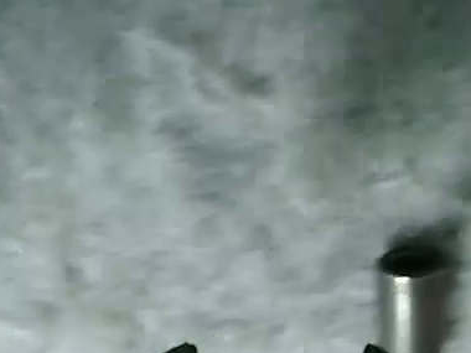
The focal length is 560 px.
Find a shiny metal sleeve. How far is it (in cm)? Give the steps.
Pixel: (415, 275)
Edges: (378, 313), (449, 313)
Span in the image = 449 - 378 = 71 px
Real span ~ 2.0 cm
Depth = focal length * real span / span in the image = 560 * 2.0 / 71 = 15.8 cm
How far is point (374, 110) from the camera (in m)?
0.14
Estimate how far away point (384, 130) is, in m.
0.14
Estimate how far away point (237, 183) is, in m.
0.15
